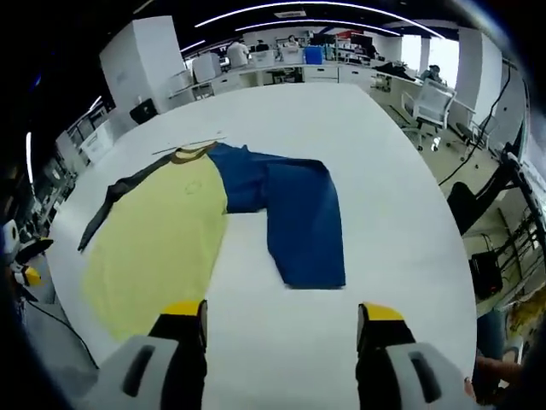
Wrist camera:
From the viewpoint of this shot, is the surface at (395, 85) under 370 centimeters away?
yes
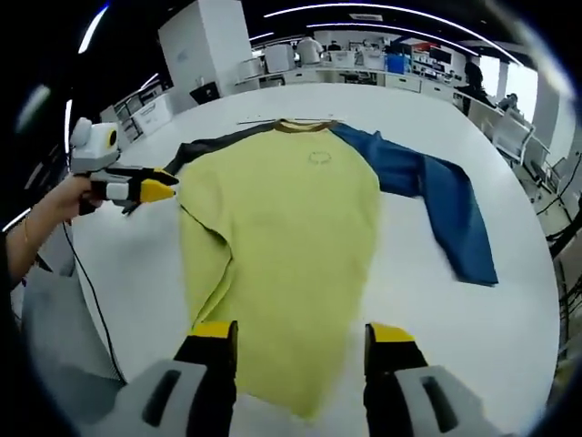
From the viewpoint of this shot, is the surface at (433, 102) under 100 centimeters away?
yes
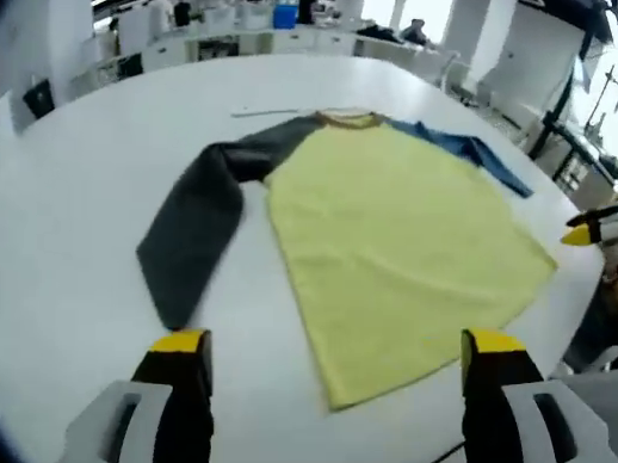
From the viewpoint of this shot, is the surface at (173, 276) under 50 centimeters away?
yes
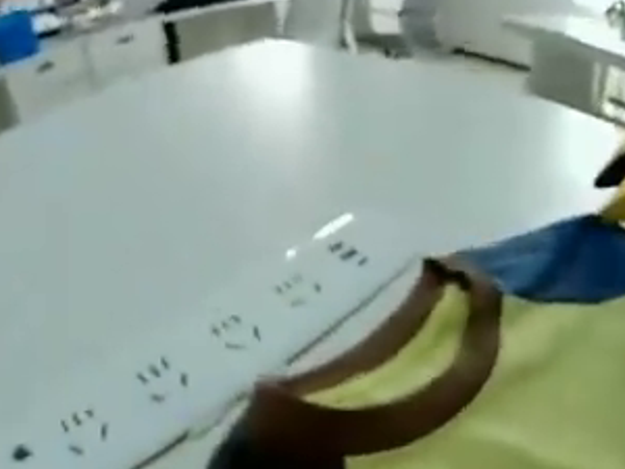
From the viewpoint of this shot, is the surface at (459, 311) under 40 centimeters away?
yes
